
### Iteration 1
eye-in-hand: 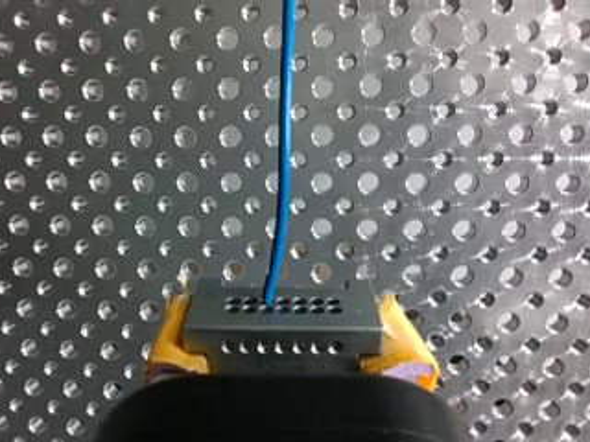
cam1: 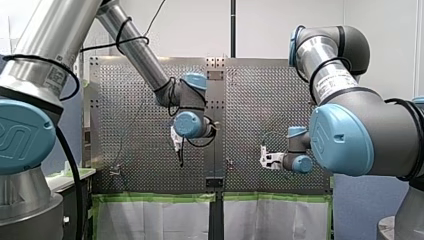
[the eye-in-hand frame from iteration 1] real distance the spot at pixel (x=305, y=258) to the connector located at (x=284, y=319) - 13 centimetres

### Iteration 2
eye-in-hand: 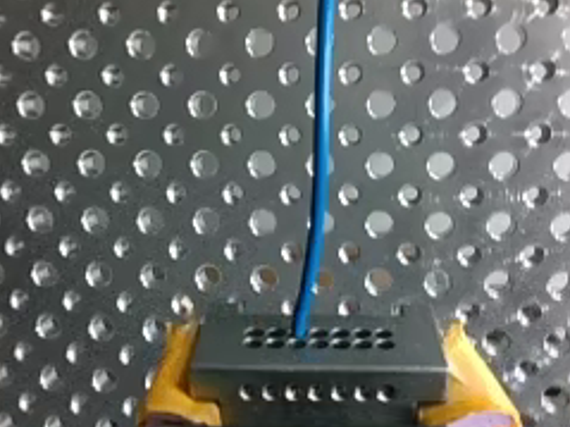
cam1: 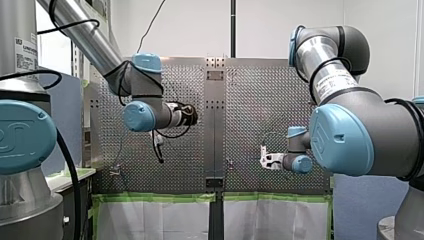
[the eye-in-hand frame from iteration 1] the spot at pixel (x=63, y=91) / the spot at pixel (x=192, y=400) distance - 21 centimetres
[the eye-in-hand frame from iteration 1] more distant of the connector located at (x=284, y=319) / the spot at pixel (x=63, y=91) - The spot at pixel (x=63, y=91)
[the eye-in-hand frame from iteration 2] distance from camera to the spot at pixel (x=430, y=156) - 24 centimetres
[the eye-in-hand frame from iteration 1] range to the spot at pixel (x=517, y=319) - 25 centimetres
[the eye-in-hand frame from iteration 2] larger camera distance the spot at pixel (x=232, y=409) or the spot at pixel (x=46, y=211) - The spot at pixel (x=46, y=211)
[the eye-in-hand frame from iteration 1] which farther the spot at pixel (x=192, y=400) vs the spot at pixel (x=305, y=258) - The spot at pixel (x=305, y=258)
